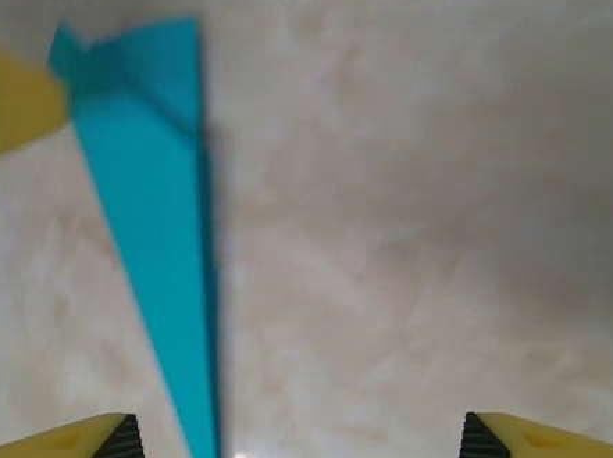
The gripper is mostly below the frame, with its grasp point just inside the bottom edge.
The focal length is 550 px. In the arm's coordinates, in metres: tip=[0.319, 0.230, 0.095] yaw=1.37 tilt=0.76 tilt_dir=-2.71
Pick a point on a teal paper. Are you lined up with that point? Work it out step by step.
Teal paper: at (136, 92)
Where the gripper would land if lowered straight down: (435, 381)
Offset right in the picture ≈ -0.120 m
Offset up in the picture ≈ 0.113 m
Picture right, in the arm's axes = (cos(yaw), sin(yaw)) = (cos(1.37), sin(1.37)) = (0.199, 0.980)
Picture up, in the arm's axes = (-sin(yaw), cos(yaw)) = (-0.980, 0.199)
Move = offset right · picture right + offset up · picture up = -0.120 · (0.199, 0.980) + 0.113 · (-0.980, 0.199) = (-0.135, -0.095) m
Target = tip + move = (0.319, 0.230) + (-0.135, -0.095) = (0.184, 0.135) m
Distance to move = √((-0.135)² + (-0.095)²) = 0.165 m
Lined up (within 0.02 m)? 0.165 ≥ 0.02, so no
